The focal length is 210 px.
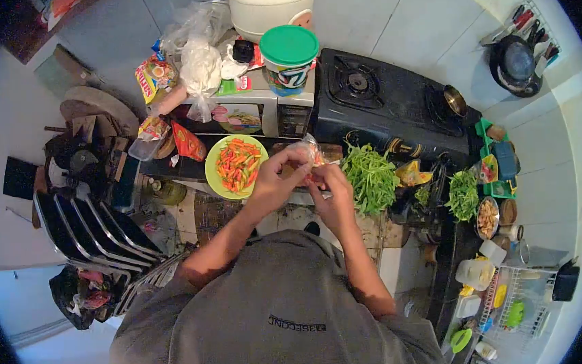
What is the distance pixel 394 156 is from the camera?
71.3cm

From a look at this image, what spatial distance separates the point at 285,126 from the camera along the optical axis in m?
0.632

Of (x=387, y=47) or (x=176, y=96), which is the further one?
(x=387, y=47)

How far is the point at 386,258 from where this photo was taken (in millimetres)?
1457

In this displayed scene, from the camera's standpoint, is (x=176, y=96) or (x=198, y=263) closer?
(x=198, y=263)

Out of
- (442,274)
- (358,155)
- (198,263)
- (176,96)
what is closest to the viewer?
(198,263)

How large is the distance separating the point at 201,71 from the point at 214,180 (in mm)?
370

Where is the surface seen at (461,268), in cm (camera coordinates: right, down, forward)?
(80.8, 40.6, 68.4)

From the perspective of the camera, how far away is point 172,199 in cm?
138.2

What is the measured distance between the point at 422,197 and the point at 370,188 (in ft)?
0.953

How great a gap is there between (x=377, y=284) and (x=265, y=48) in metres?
0.516

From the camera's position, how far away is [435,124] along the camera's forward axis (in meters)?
0.671

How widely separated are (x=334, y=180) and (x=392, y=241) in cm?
137.9

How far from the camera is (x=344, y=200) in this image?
0.363m

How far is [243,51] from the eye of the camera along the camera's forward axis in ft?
1.531

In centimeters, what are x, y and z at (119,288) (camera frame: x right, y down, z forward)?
(-75.5, 46.5, 60.0)

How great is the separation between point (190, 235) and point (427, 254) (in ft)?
6.139

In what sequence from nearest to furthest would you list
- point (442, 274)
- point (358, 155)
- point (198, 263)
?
point (198, 263)
point (358, 155)
point (442, 274)

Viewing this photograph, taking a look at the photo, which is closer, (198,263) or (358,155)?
(198,263)

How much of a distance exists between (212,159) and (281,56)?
461 millimetres

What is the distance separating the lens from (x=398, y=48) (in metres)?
0.685

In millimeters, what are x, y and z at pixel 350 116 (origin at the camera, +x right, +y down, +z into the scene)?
(204, -224, 677)

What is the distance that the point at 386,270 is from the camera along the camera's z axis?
4.791 feet
